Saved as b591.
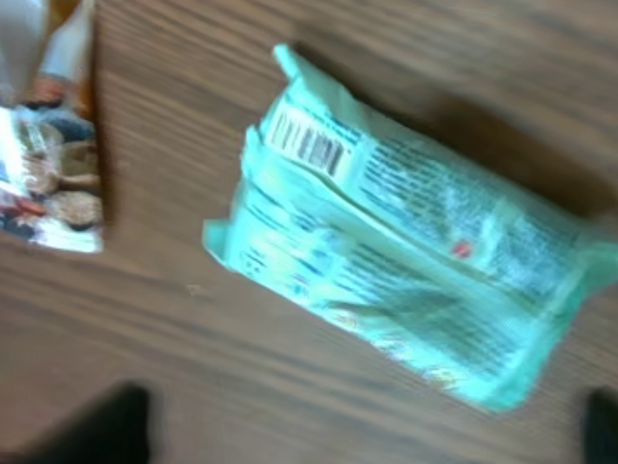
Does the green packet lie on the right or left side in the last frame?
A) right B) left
A
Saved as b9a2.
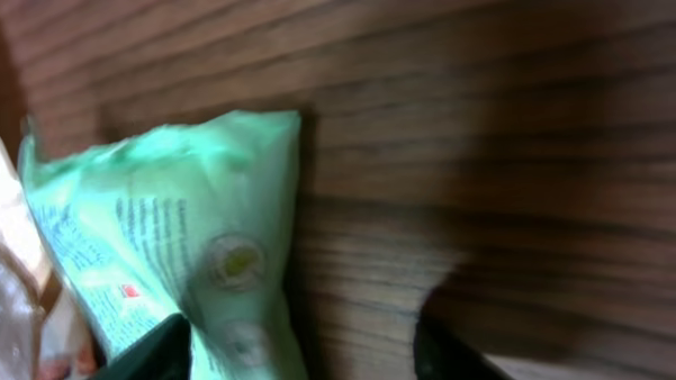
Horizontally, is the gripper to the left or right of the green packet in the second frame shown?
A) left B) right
B
